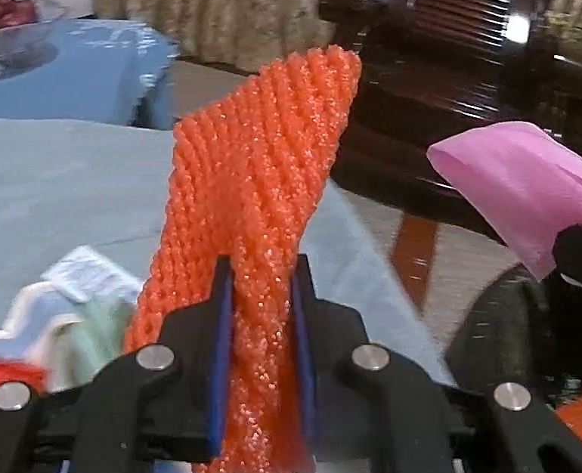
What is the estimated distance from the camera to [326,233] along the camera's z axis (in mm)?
410

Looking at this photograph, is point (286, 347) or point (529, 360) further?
point (529, 360)

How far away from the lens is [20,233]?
358 mm

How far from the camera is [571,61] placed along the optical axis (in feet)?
3.361

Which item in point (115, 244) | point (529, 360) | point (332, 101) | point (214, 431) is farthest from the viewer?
point (529, 360)

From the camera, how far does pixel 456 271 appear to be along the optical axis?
122.5cm

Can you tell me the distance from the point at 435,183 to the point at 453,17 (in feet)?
2.490

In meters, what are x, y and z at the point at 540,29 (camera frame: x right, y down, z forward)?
(0.967, -0.738, 1.459)

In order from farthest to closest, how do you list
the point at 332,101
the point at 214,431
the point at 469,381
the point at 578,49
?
1. the point at 578,49
2. the point at 469,381
3. the point at 332,101
4. the point at 214,431

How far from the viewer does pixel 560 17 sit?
1.421 m

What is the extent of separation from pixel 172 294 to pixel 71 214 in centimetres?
31.4

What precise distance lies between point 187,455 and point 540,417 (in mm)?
58

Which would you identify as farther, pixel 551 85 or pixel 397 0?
pixel 397 0

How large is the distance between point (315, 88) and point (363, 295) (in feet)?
0.752

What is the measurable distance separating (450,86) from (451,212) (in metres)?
0.416

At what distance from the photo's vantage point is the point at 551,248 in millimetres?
152

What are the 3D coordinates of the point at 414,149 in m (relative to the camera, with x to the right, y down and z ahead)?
(0.360, -0.242, 1.302)

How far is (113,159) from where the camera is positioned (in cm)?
47.3

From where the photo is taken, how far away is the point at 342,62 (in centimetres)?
14.3

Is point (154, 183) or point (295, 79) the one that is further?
point (154, 183)

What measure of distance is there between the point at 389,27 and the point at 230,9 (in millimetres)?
868

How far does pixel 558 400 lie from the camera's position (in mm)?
400

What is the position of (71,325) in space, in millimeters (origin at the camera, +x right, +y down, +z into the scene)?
(-122, 54, 240)
